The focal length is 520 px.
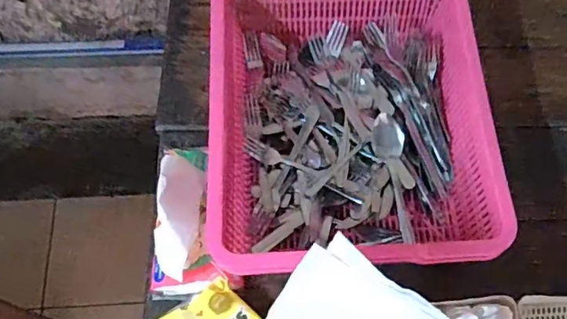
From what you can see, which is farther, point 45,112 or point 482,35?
point 45,112

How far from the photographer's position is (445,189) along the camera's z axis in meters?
0.616

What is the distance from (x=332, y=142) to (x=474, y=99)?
17.4 centimetres

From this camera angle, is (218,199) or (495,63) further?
(495,63)

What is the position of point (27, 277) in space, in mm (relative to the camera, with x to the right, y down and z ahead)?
(-684, 324, 1455)

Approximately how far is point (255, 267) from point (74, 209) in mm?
1088

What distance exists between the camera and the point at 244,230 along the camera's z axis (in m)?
0.596

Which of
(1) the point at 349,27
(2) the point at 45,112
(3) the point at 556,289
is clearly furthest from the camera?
(2) the point at 45,112

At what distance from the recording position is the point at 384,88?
0.654 m

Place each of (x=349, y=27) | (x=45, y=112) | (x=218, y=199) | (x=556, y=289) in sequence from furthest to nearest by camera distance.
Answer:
1. (x=45, y=112)
2. (x=349, y=27)
3. (x=556, y=289)
4. (x=218, y=199)

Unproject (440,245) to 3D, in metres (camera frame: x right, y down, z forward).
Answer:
(0.159, 0.087, 0.503)

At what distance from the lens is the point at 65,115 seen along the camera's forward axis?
1.551 meters

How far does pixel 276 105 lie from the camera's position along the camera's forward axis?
67.3 cm

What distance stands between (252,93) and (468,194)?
30.1 centimetres

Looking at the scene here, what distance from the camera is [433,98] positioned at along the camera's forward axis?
25.32 inches

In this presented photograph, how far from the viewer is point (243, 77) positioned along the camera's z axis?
2.299 ft

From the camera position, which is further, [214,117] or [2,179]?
[2,179]

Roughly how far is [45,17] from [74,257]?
62.4 cm

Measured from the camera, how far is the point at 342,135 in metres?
0.635

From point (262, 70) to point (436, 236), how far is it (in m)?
0.312

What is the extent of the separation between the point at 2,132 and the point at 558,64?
4.742 ft

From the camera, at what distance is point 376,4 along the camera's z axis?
0.691 m

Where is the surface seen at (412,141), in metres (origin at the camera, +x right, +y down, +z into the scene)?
(0.163, -0.021, 0.637)
